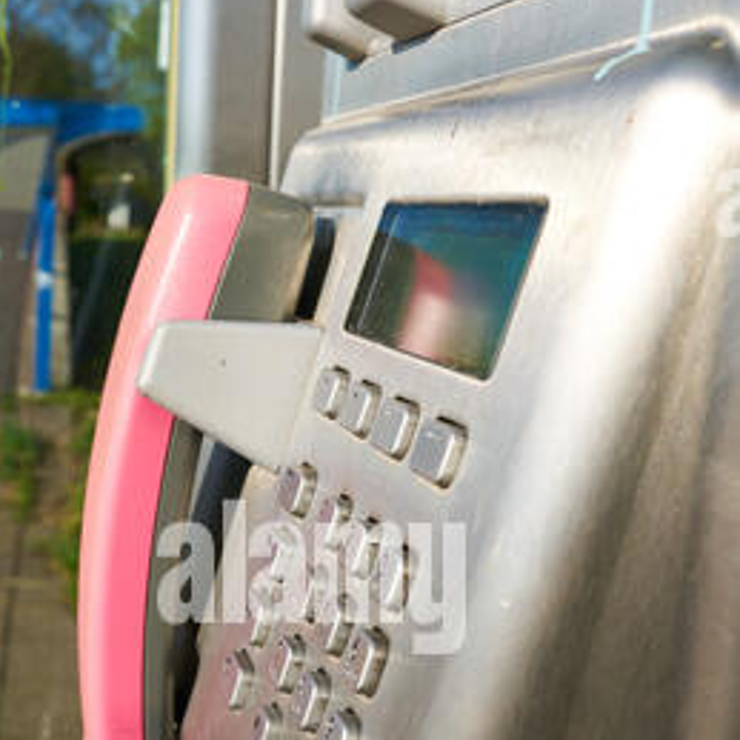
Q1. closer to camera: the pink telephone handset or the telephone keypad at column 315, row 650? Answer in JSON.
A1. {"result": "telephone keypad"}

Q2. width check, the display screen bezel vs 10 centimeters: is it wider
Answer in JSON.
A2. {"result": false}

